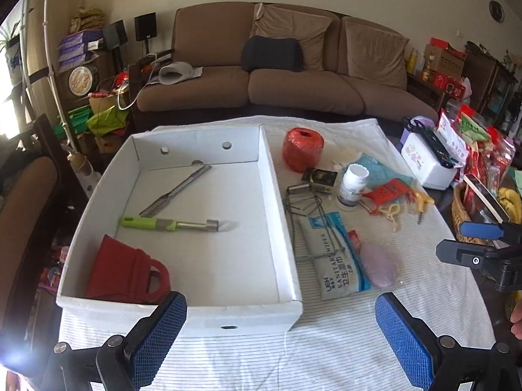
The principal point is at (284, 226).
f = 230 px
Tell me the x, y and z of the green-handled corer as seen from the camera, in centimeters, with x forward, y left, z up.
=> (38.7, 19.4, 0.0)
Find the steel file in the camera frame (x forward, y left, z up) and report its coordinates in centimeters.
=> (42.2, 25.1, 4.2)
Give the position of the pale purple pouch in the camera frame (x forward, y left, z up), in centimeters.
=> (36.8, -17.1, -7.2)
With axes x forward, y left, z up, give the vector in centimeters that goes from the camera to the sanitary wipes pack.
=> (36.8, -8.5, -5.3)
Give the white pill bottle's coordinates in the camera frame, in centimeters, with axes x forward, y left, z up.
=> (42.3, -13.6, 7.8)
